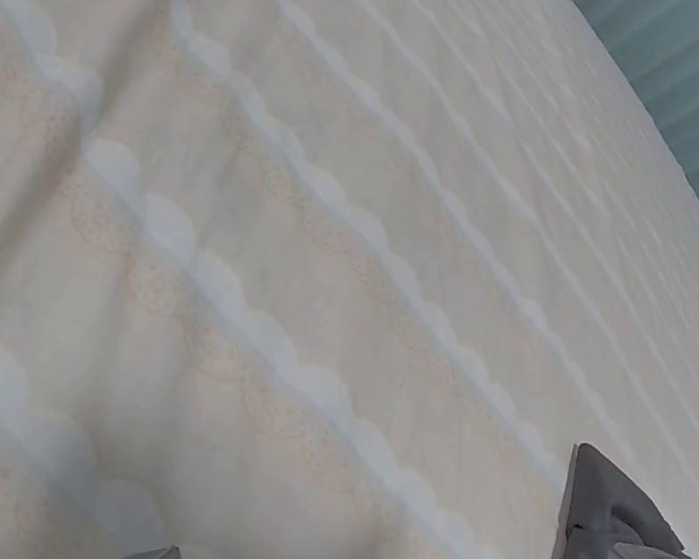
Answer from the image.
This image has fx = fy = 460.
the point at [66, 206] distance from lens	0.136 meters
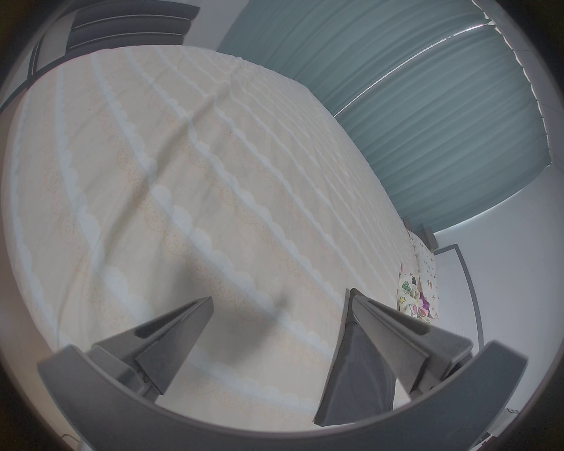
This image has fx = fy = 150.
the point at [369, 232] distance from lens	0.412 meters
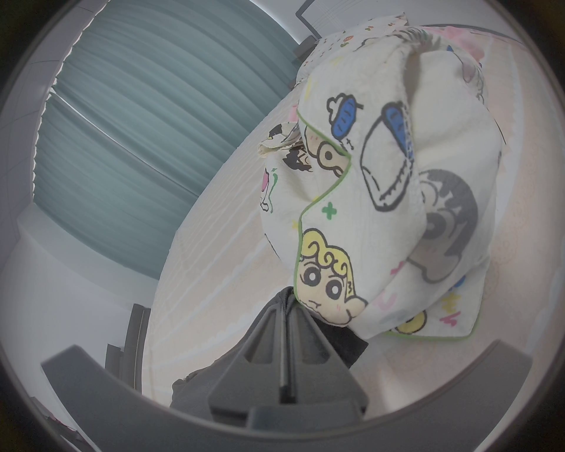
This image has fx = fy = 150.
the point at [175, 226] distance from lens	1.506 meters
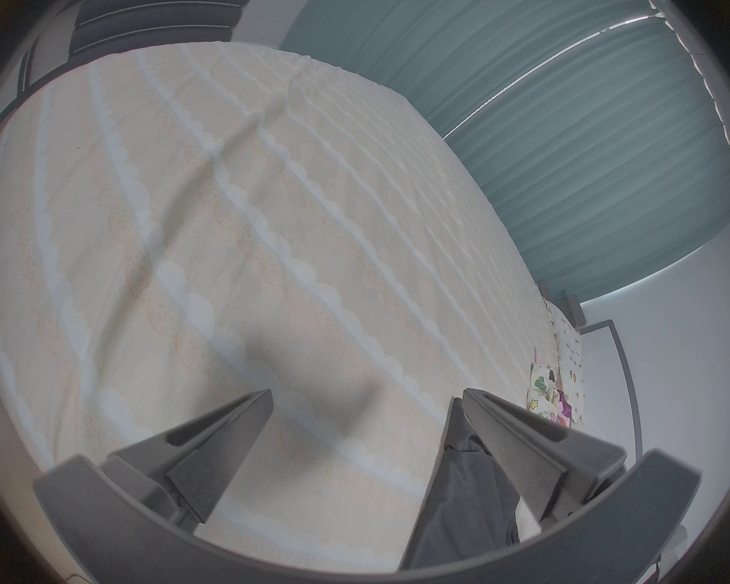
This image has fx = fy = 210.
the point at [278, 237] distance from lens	0.151 meters
